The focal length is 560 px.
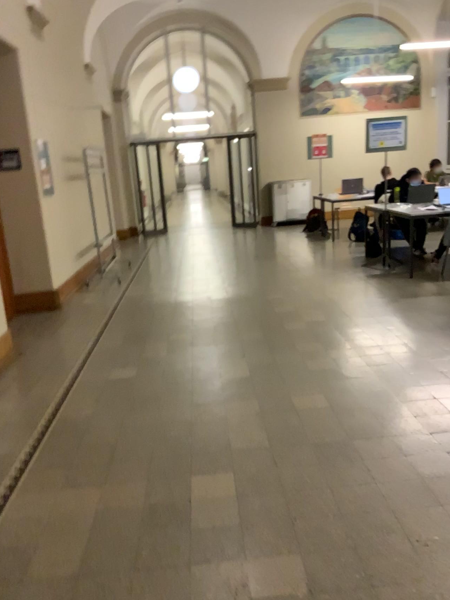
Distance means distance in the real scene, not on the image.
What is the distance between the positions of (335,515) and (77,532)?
1.05 m

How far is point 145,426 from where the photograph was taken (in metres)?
3.23

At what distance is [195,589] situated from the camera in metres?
1.92

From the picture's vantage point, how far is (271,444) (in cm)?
287

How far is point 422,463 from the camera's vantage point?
256 cm

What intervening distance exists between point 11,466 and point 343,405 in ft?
6.02

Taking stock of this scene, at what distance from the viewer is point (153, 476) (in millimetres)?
2682

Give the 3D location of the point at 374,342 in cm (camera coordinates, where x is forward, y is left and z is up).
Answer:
(427, -113, -32)

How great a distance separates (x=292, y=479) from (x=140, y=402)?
135 centimetres

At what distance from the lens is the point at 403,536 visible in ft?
6.81

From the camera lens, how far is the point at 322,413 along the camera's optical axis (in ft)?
10.4

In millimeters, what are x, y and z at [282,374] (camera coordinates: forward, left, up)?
(3838, -391, -503)

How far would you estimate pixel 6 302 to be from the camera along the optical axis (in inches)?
179

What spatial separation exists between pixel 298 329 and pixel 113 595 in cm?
313

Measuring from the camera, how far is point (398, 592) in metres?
1.81

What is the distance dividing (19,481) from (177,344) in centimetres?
207

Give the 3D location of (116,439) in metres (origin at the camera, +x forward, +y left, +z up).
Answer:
(3.10, 0.60, -0.77)
